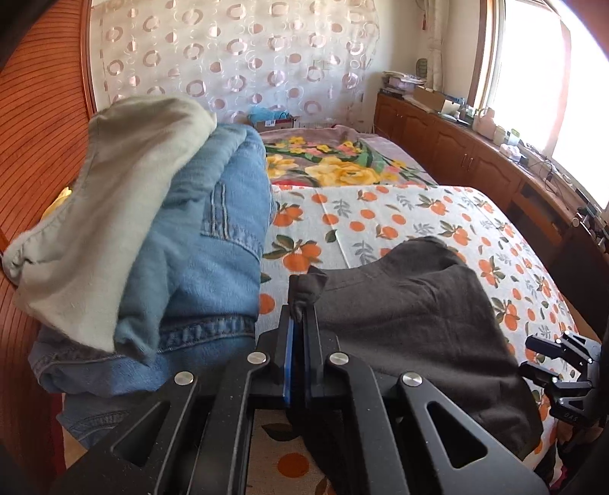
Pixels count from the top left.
By my estimate, the surface at column 213, row 272 is 121 mm from the camera.
By my estimate, the wooden cabinet at column 476, row 160 is 1084 mm from the camera.
By my estimate, the floral blanket at column 335, row 160 is 998 mm from the camera.
By my estimate, the pale garment at column 107, row 198 is 83 mm from the camera.
By my estimate, the orange-print bed sheet at column 381, row 213 is 306 mm from the camera.
By my estimate, the surface at column 502, row 257 is 270 mm from the camera.
Comparing the dark grey pants at column 419, row 324 and the surface at column 454, row 85, the more distant object is the surface at column 454, row 85.
